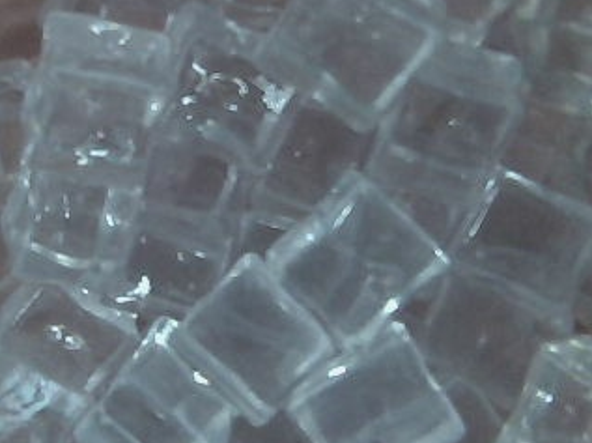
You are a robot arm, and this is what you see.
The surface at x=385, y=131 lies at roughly 155 millimeters from the camera.
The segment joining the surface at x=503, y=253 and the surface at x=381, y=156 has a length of 27 millimeters.
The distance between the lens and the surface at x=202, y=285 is 164 millimeters.
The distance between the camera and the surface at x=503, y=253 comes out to 159 millimeters.
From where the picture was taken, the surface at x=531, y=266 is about 159 millimeters away.
